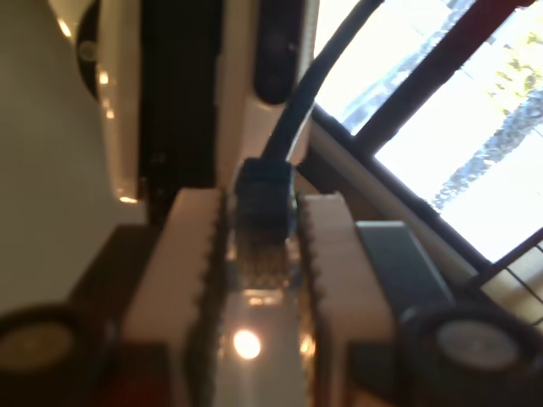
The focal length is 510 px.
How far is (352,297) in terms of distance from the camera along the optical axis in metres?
0.08

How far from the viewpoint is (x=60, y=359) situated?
64mm

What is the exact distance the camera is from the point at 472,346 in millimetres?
65

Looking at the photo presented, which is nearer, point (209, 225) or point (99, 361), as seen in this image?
point (99, 361)

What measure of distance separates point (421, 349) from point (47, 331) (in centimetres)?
5.0

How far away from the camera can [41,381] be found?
0.211 ft

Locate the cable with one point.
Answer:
(292, 119)

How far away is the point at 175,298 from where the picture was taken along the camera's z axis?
0.08 m

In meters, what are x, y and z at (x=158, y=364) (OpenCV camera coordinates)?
(-0.015, 0.021, 0.069)

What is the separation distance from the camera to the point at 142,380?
66 millimetres

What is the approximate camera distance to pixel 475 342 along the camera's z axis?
6.6 centimetres

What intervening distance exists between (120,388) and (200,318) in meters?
0.02

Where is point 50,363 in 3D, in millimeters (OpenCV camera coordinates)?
(-27, 19, 64)

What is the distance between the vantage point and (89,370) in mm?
64

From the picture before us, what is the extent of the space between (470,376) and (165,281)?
0.155ft

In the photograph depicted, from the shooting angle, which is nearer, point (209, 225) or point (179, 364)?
point (179, 364)
